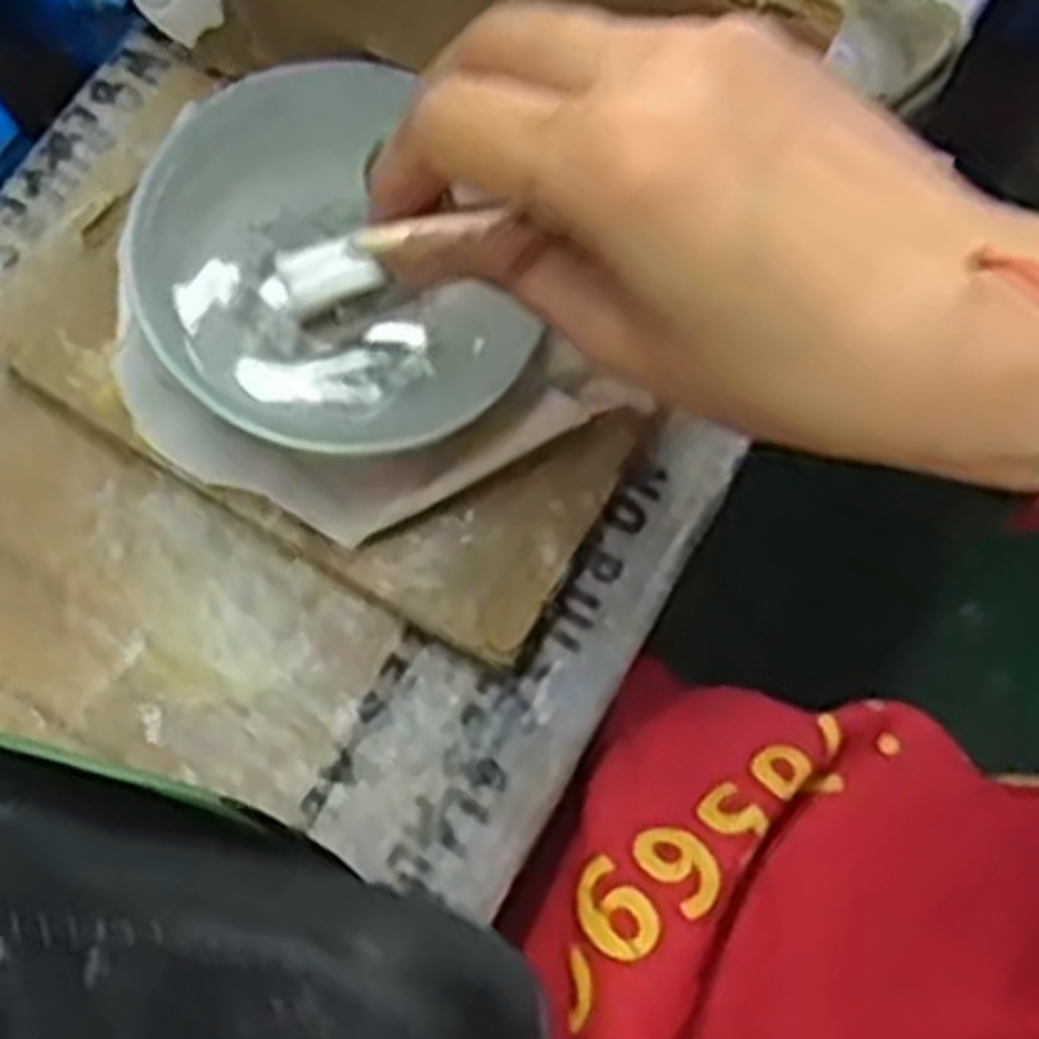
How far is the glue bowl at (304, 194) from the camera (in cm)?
42.0
